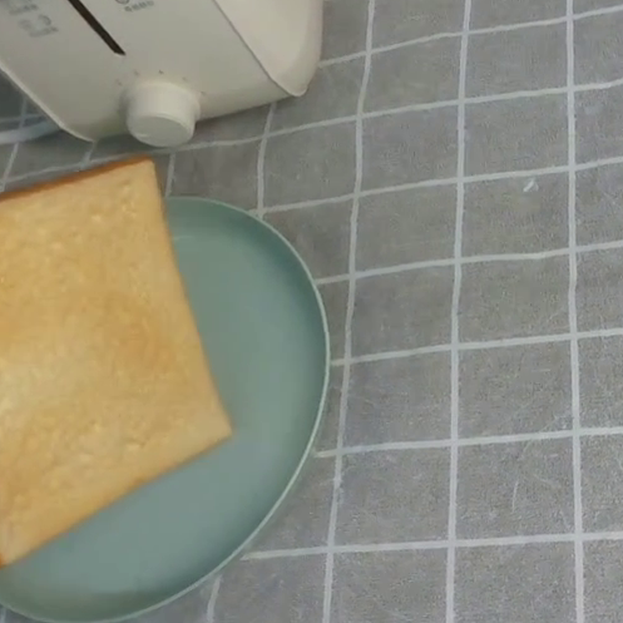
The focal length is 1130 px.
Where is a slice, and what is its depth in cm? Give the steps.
Location: (47, 349)
Edges: (2, 194), (97, 511)
Size in pixels = √((97 - 2)² + (511 - 194)²) = 331 px
Real size ≈ 10.9 cm
Distance = focal length · real size / size in pixels = 1130 · 10.9 / 331 = 37.2 cm
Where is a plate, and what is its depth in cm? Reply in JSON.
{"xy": [147, 549], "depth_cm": 46.5}
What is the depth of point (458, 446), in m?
0.443
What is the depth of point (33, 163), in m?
0.585
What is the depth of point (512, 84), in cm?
50.9
